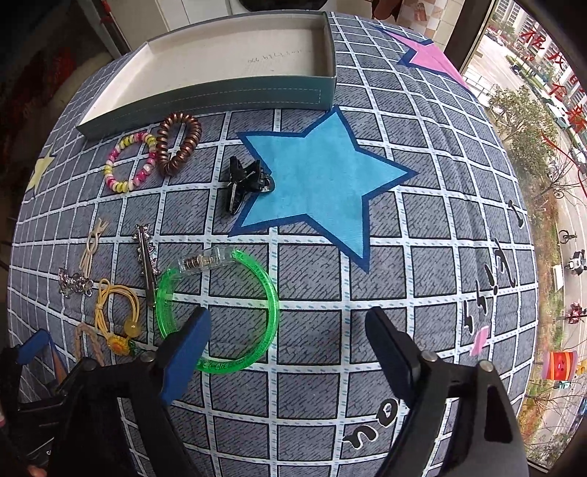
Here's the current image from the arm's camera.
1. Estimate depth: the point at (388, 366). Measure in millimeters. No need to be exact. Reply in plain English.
By my estimate, the point at (388, 366) is 80mm from the camera.
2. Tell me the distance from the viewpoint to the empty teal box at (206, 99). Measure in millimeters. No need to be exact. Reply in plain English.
The empty teal box at (206, 99) has a depth from the camera of 149mm.
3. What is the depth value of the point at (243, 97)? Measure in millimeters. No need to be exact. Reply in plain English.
The z-distance from the camera to the point at (243, 97) is 150mm.
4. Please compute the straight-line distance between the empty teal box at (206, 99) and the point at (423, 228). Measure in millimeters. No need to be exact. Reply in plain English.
The actual distance between the empty teal box at (206, 99) and the point at (423, 228) is close to 197mm.
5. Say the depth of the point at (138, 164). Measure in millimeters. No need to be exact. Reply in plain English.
Looking through the camera, the point at (138, 164) is about 159mm away.
